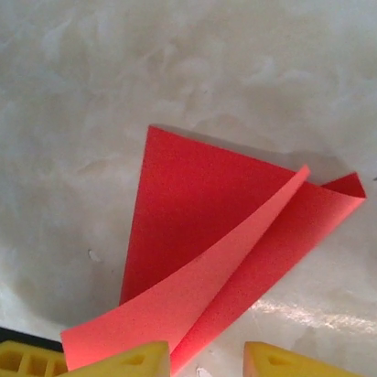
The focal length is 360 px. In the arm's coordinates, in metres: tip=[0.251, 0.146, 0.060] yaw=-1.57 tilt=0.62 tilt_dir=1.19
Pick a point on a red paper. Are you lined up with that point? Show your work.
Red paper: at (214, 229)
Spot straight below the gripper: (282, 290)
Error right in the image ≈ -0.029 m
Error up in the image ≈ 0.020 m
Image right, in the arm's axes = (cos(yaw), sin(yaw)) = (cos(-1.57), sin(-1.57)) = (0.001, -1.000)
Image up, in the arm's axes = (-sin(yaw), cos(yaw)) = (1.000, 0.001)
Move = error right × image right + error up × image up = -0.029 × (0.001, -1.000) + 0.020 × (1.000, 0.001) = (0.020, 0.029) m
New position = tip + move = (0.251, 0.146) + (0.020, 0.029) = (0.271, 0.175) m
Length of the move = √(0.020² + 0.029²) = 0.035 m
Lined up (within 0.02 m)? 0.035 ≥ 0.02, so no
